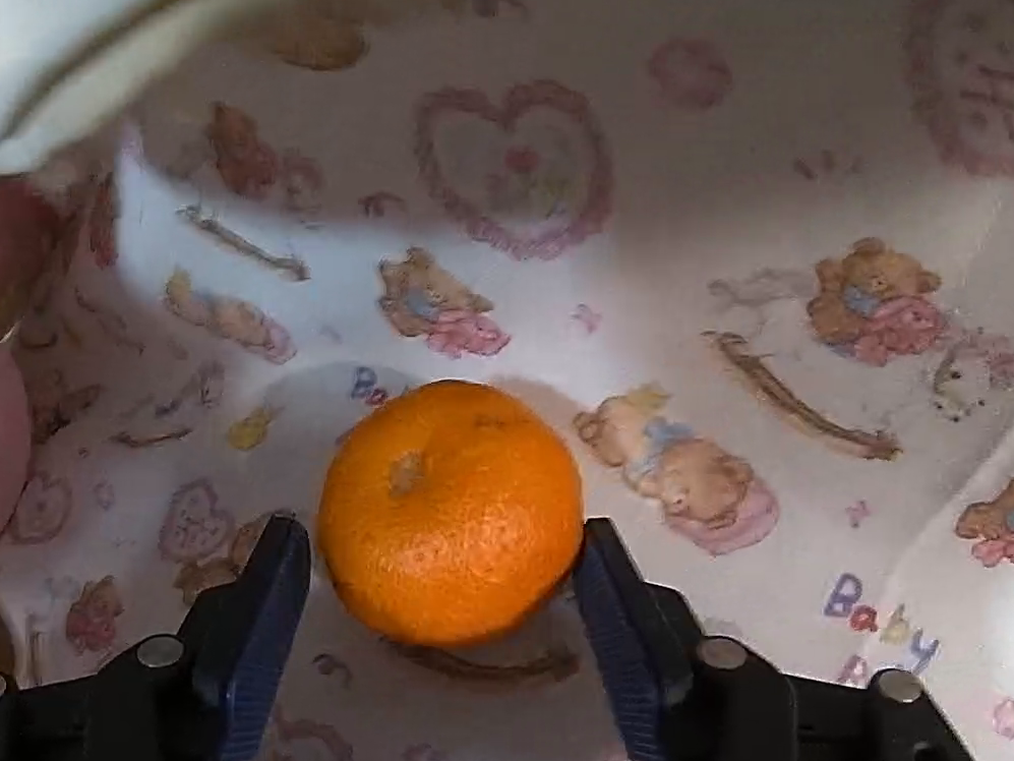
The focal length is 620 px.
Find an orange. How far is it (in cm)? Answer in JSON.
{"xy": [448, 530], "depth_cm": 9.6}
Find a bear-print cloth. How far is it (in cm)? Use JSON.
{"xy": [866, 324], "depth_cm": 7.7}
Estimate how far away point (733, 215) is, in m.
0.079
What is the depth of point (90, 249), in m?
0.196
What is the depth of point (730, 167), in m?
0.073
